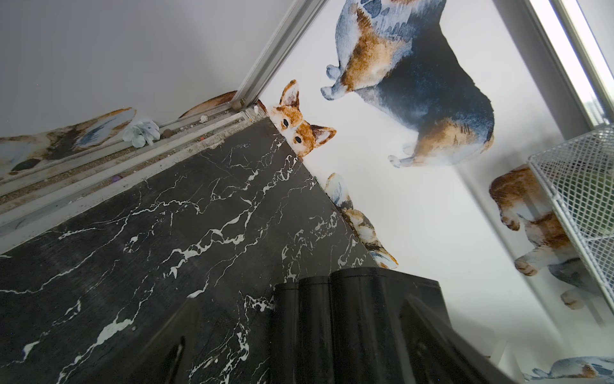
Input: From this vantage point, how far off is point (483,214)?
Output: The depth is 40.9 centimetres.
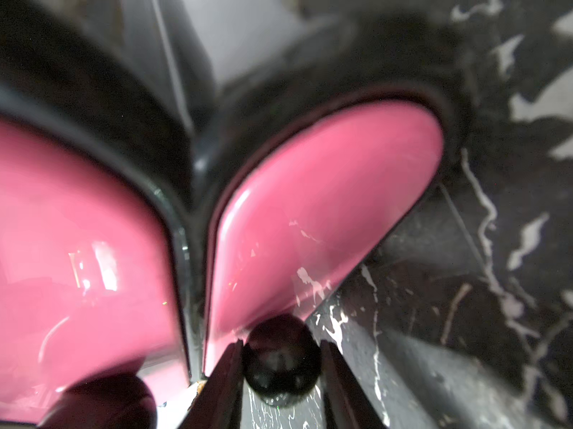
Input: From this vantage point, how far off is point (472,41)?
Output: The depth is 5.3 centimetres.
